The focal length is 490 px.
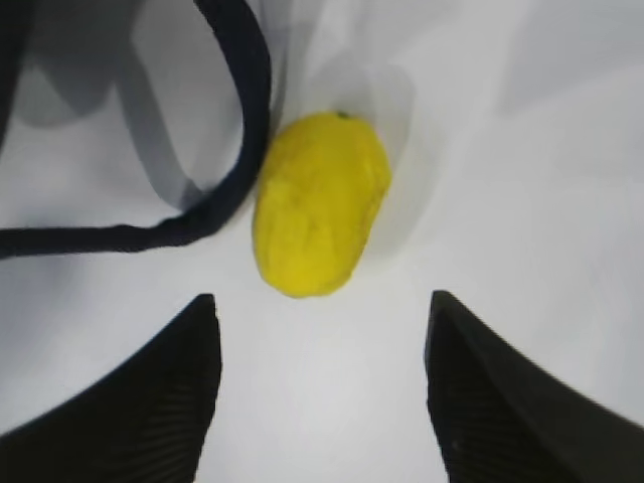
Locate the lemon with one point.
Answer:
(320, 201)

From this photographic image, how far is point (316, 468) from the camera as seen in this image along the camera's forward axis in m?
0.258

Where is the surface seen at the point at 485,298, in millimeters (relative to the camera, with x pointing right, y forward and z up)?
(71, 219, -33)

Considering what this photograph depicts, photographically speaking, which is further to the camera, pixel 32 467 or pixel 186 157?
pixel 186 157

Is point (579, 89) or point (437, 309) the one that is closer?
point (437, 309)

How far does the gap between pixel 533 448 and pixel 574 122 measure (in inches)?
6.68

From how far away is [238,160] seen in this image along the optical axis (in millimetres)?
239

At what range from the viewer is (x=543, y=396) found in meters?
0.076

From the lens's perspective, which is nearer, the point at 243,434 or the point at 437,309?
the point at 437,309

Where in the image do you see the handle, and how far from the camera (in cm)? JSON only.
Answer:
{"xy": [257, 111], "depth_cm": 23.3}

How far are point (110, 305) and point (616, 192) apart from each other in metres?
0.258

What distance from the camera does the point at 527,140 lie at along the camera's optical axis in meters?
0.206

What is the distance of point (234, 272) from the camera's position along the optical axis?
255mm

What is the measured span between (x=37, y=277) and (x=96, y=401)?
253mm

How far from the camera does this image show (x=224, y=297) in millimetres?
259

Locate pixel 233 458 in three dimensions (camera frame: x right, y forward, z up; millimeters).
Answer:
(-49, 272, -128)

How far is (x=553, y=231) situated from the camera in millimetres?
207

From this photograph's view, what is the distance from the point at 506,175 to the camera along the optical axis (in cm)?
21.0

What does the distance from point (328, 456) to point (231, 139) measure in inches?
6.61
